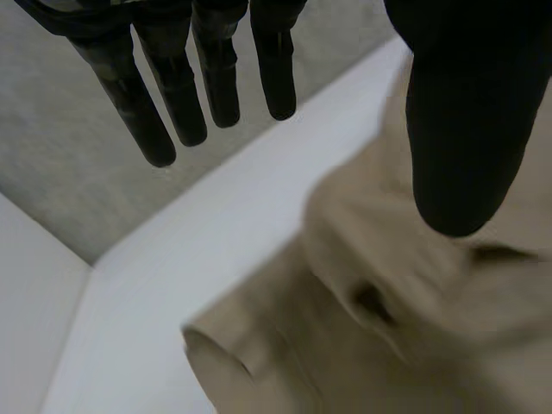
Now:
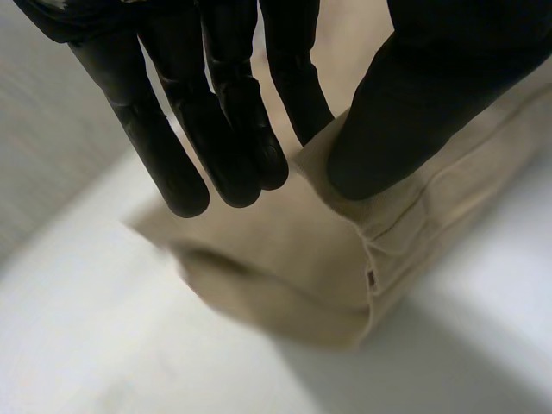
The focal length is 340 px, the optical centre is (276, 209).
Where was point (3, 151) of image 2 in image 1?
[130, 152]
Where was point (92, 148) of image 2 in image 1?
[207, 156]
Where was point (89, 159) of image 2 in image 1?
[202, 166]
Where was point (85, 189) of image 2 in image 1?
[199, 197]
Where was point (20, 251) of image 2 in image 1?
[133, 251]
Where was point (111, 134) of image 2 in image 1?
[227, 143]
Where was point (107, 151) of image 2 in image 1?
[220, 160]
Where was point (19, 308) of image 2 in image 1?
[138, 318]
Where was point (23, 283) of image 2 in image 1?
[140, 289]
